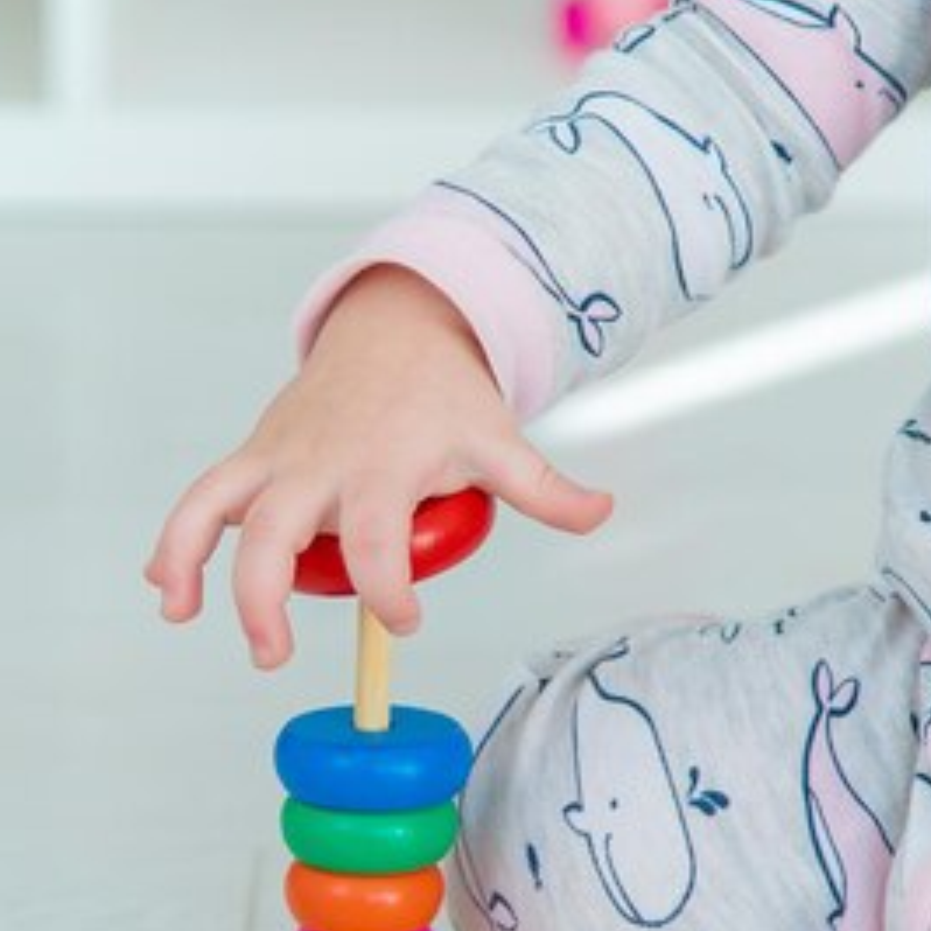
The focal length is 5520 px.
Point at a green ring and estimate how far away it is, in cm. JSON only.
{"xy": [369, 838], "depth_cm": 133.9}
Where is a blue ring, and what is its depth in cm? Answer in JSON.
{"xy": [372, 761], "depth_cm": 133.6}
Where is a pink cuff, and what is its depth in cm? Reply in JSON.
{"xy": [467, 288], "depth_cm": 134.5}
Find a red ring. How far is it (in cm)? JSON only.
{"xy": [432, 544], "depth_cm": 130.5}
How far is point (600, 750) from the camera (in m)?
1.401
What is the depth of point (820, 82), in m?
1.404
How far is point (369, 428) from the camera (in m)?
1.313
